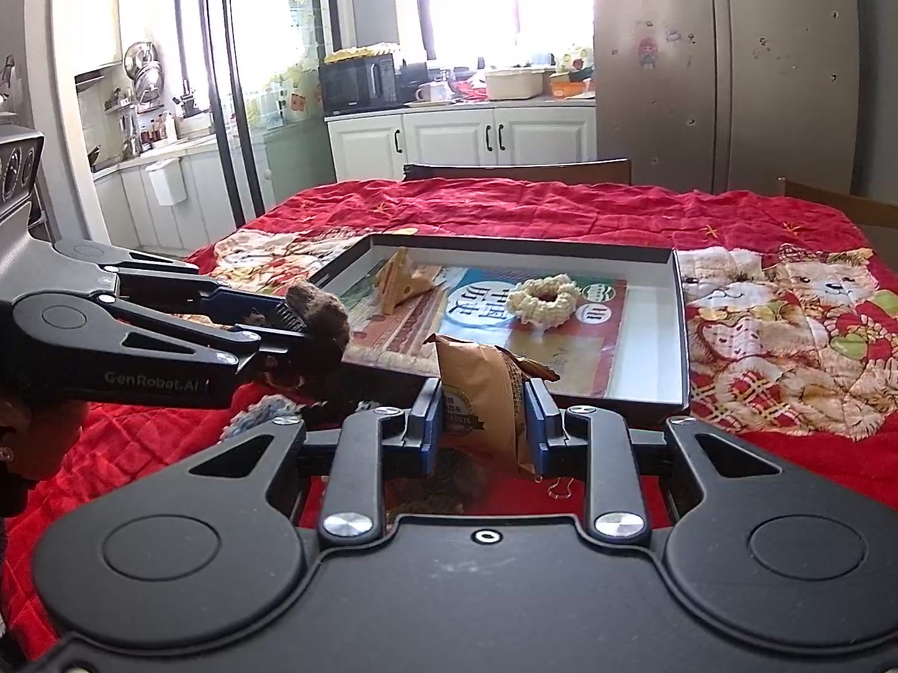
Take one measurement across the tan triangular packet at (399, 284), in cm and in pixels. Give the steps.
True span ~ 3.7 cm
Edge pixels: (386, 263), (408, 298)
Span in the image = sqrt((408 - 386)**2 + (298 - 263)**2) = 41 px
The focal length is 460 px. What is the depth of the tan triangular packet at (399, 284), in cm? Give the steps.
Depth = focal length * true span / span in the image = 460 * 3.7 / 41 = 41.5 cm
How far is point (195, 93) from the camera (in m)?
2.934
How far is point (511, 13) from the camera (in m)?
2.081
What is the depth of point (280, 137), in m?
2.051
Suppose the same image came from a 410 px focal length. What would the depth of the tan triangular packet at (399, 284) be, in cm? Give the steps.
Depth = focal length * true span / span in the image = 410 * 3.7 / 41 = 37.0 cm
